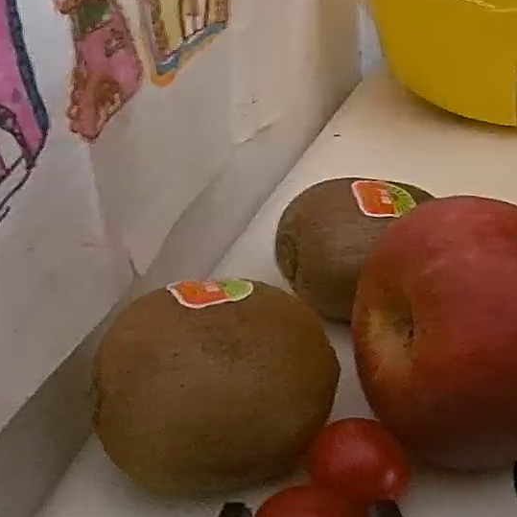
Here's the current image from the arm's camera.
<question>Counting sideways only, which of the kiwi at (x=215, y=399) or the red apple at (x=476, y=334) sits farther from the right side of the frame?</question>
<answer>the kiwi</answer>
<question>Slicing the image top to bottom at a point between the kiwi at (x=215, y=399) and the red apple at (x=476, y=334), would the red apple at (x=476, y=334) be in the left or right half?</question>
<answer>right</answer>
